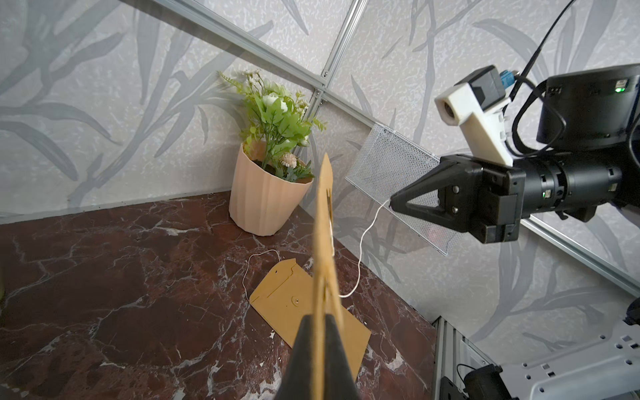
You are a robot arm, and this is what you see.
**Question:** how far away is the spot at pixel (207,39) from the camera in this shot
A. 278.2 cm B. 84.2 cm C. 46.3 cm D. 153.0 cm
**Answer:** C.

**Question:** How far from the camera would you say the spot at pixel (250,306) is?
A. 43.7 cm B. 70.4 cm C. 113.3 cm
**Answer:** A.

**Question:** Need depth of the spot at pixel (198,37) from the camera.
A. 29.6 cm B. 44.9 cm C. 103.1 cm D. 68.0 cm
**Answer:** B.

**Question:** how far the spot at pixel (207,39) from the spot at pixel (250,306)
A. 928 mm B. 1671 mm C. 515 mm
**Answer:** C.

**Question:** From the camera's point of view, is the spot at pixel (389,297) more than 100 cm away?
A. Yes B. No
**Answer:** B.

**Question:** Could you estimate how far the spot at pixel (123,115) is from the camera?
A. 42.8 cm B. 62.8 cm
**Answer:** A.

